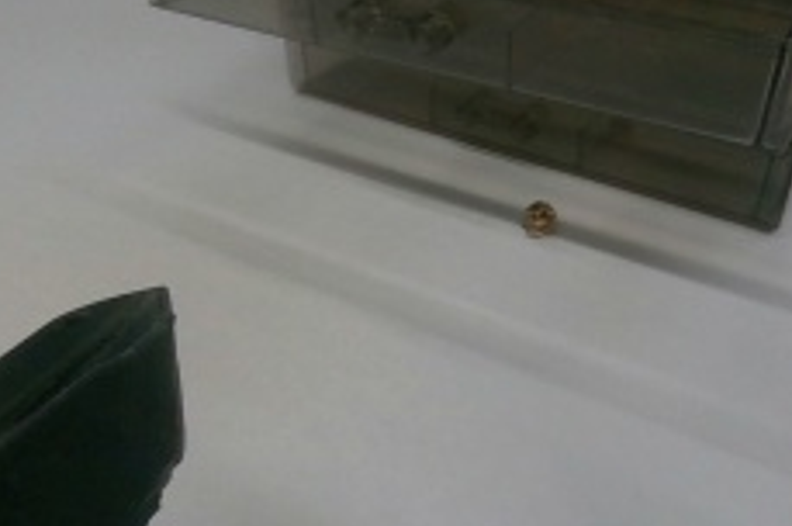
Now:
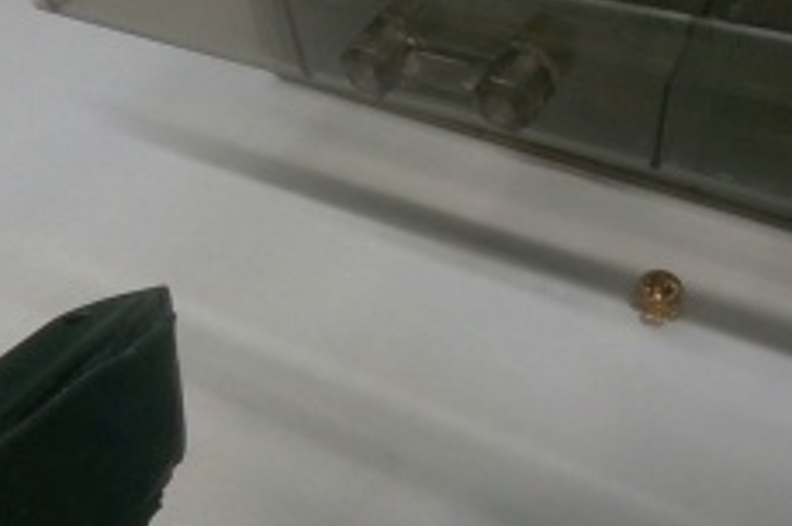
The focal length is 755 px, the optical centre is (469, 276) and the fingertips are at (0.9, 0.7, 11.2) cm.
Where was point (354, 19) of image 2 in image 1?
out of view
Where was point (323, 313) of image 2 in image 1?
[312, 220]
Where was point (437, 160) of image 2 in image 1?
[403, 146]
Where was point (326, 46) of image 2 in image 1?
[329, 12]
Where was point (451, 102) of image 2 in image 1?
[396, 48]
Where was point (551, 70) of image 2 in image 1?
[450, 27]
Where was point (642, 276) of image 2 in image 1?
[528, 206]
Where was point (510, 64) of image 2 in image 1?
[427, 20]
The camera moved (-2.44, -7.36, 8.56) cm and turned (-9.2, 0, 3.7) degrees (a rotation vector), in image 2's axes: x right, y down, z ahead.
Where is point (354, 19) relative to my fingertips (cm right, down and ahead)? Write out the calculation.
In image 1: out of view, so can't triangulate
Depth ≈ 13.3 cm
Right of the camera = (x - centre x) * depth / focal length = (354 - 469) * 13.3 / 755 = -2.0 cm
Down from the camera = (y - centre y) * depth / focal length = (19 - 276) * 13.3 / 755 = -4.5 cm
From the fingertips = (right, down, depth) - fingertips = (-2.0, -4.5, 13.3) - (0.9, 0.7, 11.2) = (-2.9, -5.2, 2.1) cm
Between the fingers? no
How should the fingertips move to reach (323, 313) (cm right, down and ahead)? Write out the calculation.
In image 1: (312, 220)
Lens distortion: small
Corrected for the turn = (312, 220) rotated by (9.2, 0, -3.7) degrees = (301, 106)
Disparity in y = 106 - 313 = -207 px
Pixels from centre = 106 - 276 = -170 px
Depth = (focal length * move down - pixels from centre * move ahead) / disparity = (755 * (-7.36) - (-170) * 8.56) / (-207) = (-5556.8 - (-1455.2)) / (-207) = -4101.6 / (-207) = 19.8 cm
Right of the camera = (x - centre x) * depth / focal length = (323 - 469) * 19.8 / 755 = -3.8 cm
Down from the camera = (y - centre y) * depth / focal length = (313 - 276) * 19.8 / 755 = 1.0 cm
From the fingertips = (right, down, depth) - fingertips = (-3.8, 1.0, 19.8) - (0.9, 0.7, 11.2) = (-4.7, 0.3, 8.6) cm
Between the fingers? no
